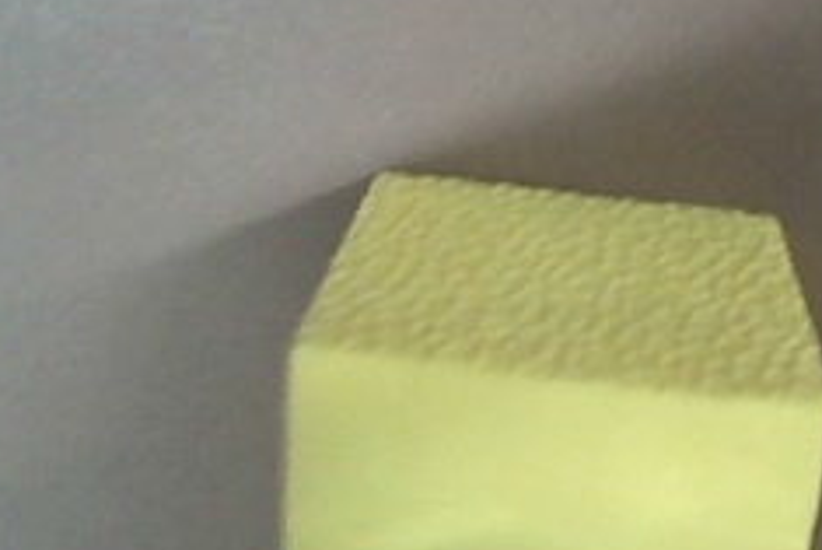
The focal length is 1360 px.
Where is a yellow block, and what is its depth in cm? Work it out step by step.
Pixel: (561, 397)
Edges: (289, 488), (808, 539)
Size in the image = √((808 - 289)² + (539 - 488)²) = 521 px
Physical size ≈ 5.8 cm
Distance from the camera = focal length × physical size / size in the image = 1360 × 5.8 / 521 = 15.1 cm
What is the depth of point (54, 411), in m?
0.216
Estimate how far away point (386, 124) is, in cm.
20.0
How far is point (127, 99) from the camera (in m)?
0.199
